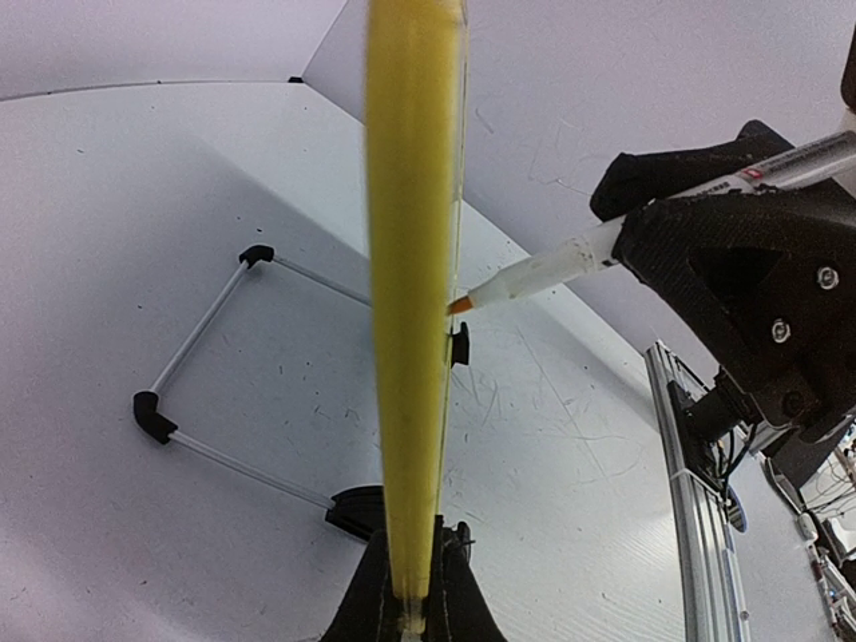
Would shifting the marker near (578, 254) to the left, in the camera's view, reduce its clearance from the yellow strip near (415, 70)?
yes
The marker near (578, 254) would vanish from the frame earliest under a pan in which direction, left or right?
left
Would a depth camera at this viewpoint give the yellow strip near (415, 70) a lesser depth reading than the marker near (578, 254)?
yes
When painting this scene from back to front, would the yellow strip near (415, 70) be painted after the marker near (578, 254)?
yes
